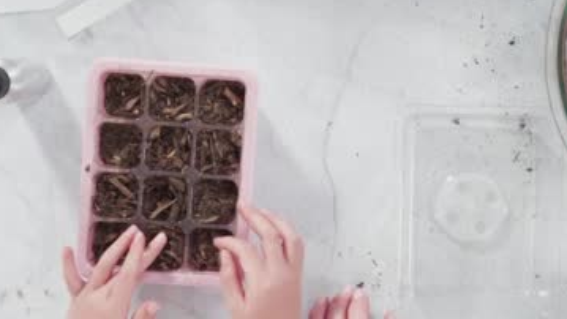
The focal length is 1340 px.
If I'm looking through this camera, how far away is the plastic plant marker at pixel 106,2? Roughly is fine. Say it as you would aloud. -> one hundred seventeen centimetres
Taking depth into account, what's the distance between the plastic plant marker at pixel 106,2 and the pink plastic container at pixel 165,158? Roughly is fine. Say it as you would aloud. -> fifteen centimetres
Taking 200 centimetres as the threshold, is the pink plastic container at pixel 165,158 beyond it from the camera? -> nope
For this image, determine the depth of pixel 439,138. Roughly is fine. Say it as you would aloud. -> one hundred eighteen centimetres
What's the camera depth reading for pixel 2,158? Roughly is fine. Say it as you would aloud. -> one hundred seventeen centimetres
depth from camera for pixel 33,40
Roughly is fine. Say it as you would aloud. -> one hundred seventeen centimetres
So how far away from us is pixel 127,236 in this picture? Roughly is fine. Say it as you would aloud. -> one hundred ten centimetres
